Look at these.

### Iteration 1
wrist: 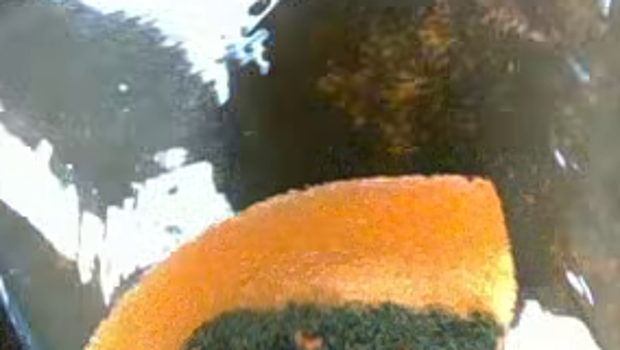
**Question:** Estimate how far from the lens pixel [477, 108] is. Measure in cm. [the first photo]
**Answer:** About 15.6cm.

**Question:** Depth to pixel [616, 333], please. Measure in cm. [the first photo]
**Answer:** About 16.9cm.


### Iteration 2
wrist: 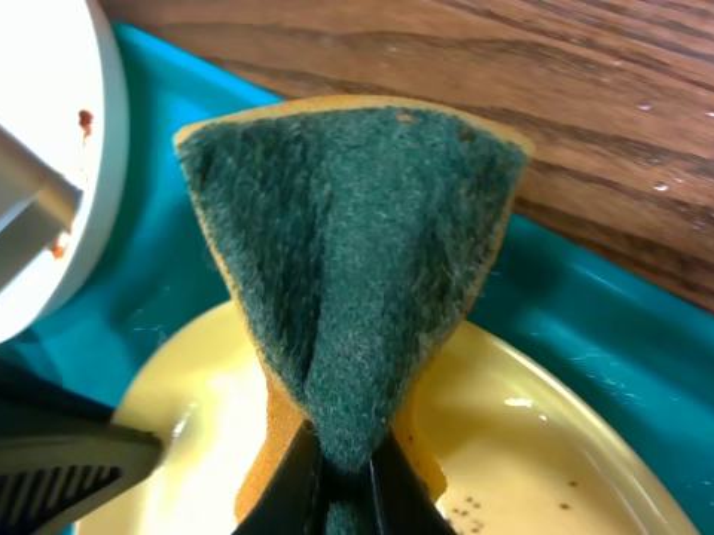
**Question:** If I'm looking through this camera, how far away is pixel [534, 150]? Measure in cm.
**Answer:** About 12.6cm.

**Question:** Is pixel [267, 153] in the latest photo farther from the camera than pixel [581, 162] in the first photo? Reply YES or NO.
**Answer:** NO.


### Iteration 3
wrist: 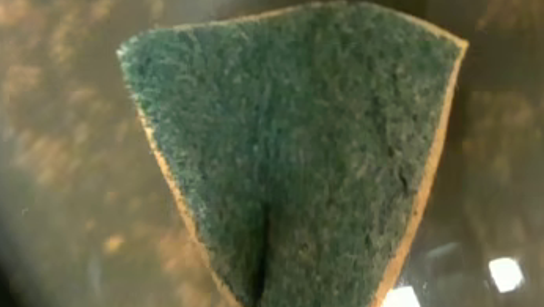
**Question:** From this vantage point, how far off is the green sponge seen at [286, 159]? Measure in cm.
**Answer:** About 8.4cm.

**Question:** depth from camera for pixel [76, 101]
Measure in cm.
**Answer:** About 12.5cm.


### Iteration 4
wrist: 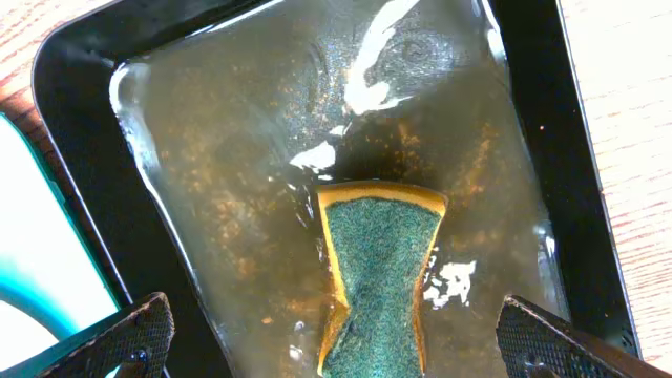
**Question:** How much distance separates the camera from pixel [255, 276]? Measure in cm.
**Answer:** About 17.8cm.


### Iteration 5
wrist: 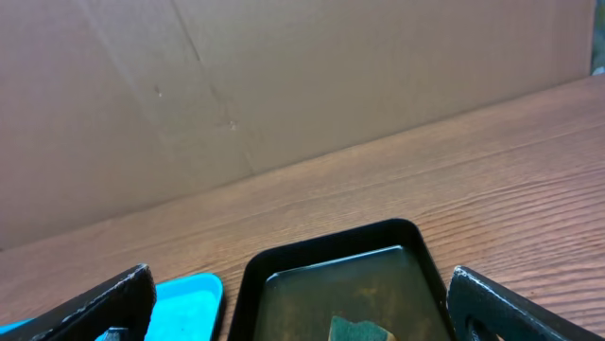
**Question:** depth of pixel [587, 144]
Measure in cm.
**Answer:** About 39.0cm.

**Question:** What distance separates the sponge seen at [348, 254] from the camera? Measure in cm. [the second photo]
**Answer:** About 7.9cm.

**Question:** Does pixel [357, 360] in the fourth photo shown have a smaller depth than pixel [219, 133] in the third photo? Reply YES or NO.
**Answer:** NO.

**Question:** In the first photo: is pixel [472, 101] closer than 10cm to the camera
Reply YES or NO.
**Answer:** NO.

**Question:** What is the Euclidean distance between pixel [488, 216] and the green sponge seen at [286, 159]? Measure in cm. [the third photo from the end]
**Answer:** About 6.3cm.

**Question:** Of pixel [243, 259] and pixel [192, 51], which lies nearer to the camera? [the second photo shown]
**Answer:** Pixel [243, 259].

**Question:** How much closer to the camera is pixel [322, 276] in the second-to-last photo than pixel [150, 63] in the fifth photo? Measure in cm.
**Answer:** 37.9cm.

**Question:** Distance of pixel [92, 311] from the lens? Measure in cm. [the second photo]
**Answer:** About 20.2cm.

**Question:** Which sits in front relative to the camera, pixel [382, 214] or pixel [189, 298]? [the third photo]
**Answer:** Pixel [382, 214].

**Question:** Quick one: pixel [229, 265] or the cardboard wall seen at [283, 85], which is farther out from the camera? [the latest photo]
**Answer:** The cardboard wall seen at [283, 85].

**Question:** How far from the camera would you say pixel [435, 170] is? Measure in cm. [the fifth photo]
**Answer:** About 45.3cm.

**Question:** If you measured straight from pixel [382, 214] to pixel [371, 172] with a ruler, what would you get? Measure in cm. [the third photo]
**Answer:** About 0.7cm.

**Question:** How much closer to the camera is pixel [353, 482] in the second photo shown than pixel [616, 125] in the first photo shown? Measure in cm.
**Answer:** 7.8cm.

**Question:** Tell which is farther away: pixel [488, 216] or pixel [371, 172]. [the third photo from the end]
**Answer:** Pixel [488, 216].

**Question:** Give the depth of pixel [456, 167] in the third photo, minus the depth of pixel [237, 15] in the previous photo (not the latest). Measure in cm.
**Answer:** -3.6cm.

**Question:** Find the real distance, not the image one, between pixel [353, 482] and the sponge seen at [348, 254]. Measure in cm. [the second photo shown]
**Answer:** About 3.7cm.

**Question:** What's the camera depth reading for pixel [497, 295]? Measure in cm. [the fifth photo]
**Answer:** About 7.2cm.

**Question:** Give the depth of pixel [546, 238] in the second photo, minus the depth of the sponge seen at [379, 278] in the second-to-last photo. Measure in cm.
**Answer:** -3.7cm.

